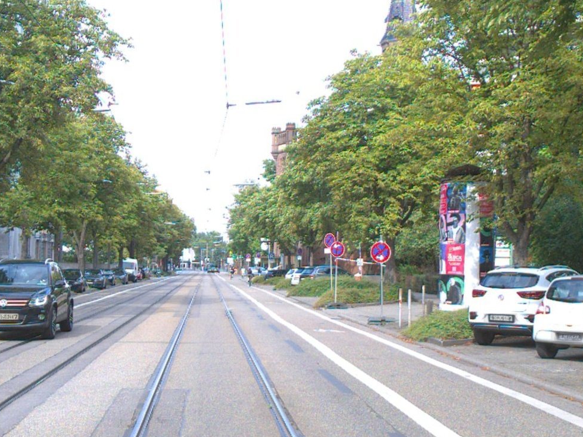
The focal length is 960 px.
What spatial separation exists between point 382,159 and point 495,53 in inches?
589

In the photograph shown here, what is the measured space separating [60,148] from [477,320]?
30.3 meters

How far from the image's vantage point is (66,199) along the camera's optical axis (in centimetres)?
5411

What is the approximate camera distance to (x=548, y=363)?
54.5ft

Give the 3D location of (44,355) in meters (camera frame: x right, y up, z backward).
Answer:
(-4.22, -2.24, -16.15)

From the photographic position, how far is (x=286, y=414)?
33.4 feet

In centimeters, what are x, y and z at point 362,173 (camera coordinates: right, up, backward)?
(309, 189, -4302)

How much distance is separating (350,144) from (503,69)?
1696 cm

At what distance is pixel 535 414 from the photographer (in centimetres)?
1086

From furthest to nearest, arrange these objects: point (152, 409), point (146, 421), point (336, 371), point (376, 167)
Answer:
point (376, 167)
point (336, 371)
point (152, 409)
point (146, 421)

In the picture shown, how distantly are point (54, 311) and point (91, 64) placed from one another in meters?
14.7

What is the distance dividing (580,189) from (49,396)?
20629 millimetres

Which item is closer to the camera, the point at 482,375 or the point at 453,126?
the point at 482,375

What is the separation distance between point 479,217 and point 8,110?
16.7m

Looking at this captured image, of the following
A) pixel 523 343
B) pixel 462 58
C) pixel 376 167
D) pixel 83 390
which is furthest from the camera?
pixel 376 167

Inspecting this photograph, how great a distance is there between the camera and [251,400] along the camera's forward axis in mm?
10947

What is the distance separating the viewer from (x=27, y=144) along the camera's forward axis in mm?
35294

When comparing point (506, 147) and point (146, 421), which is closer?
point (146, 421)

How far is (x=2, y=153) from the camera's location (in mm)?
35880

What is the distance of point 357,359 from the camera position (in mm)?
16840

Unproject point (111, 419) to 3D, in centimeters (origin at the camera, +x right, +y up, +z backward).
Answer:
(-180, -191, -943)

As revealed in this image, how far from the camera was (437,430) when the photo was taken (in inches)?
371

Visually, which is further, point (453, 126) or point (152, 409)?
point (453, 126)
